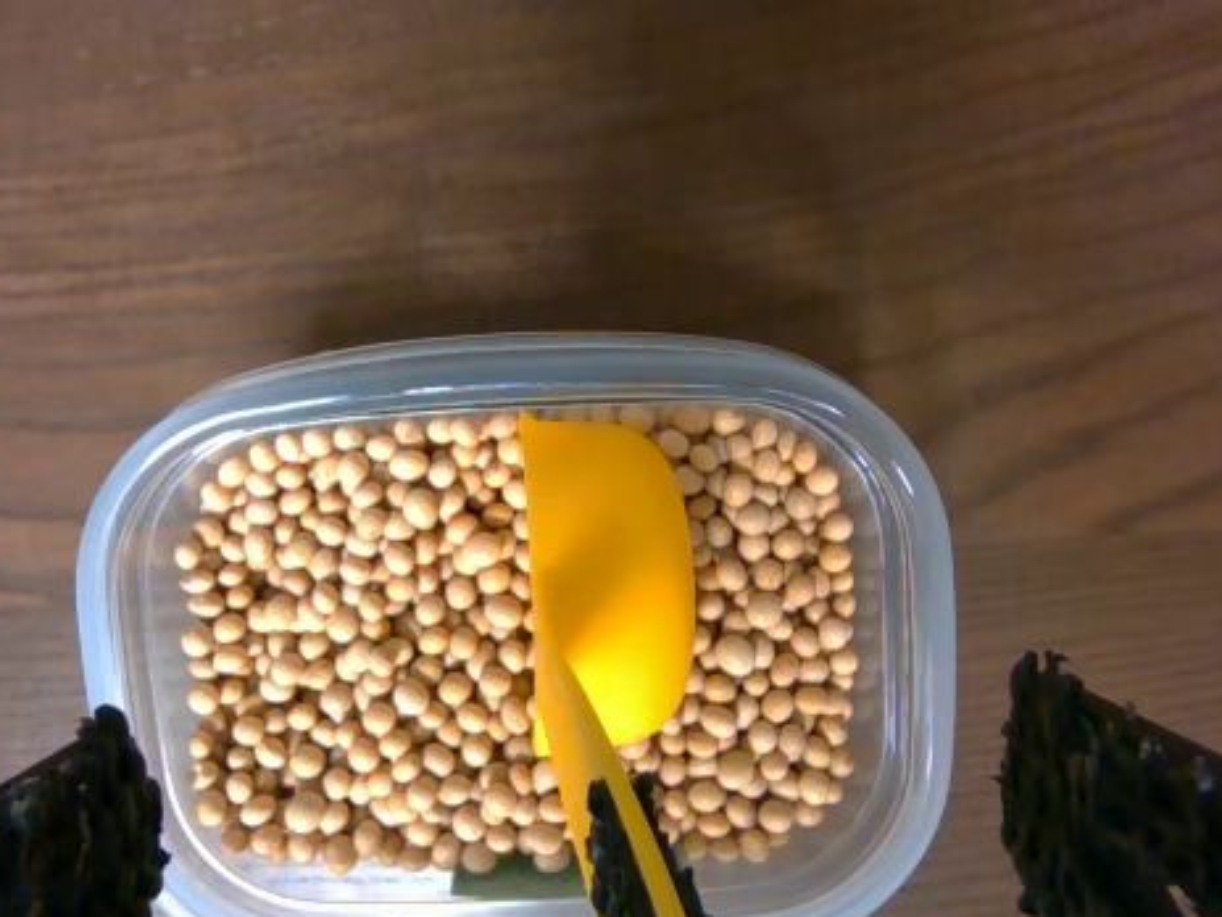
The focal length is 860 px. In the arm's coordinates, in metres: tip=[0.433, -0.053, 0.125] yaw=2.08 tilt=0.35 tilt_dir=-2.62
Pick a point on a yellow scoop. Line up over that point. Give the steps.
Yellow scoop: pixel (607, 515)
Where the gripper would land: (553, 659)
Error right in the picture ≈ 0.010 m
Error up in the picture ≈ 0.023 m
Picture right, in the arm's axes = (cos(yaw), sin(yaw)) = (cos(2.08), sin(2.08)) = (-0.487, 0.873)
Picture up, in the arm's axes = (-sin(yaw), cos(yaw)) = (-0.873, -0.487)
Move = error right * picture right + error up * picture up = 0.010 * (-0.487, 0.873) + 0.023 * (-0.873, -0.487) = (-0.025, -0.002) m
Goal = tip + move = (0.433, -0.053) + (-0.025, -0.002) = (0.408, -0.055) m
Length of the move = sqrt((-0.025)^2 + (-0.002)^2) = 0.025 m
Already lined up (within 0.02 m)? 0.025 >= 0.02, so no
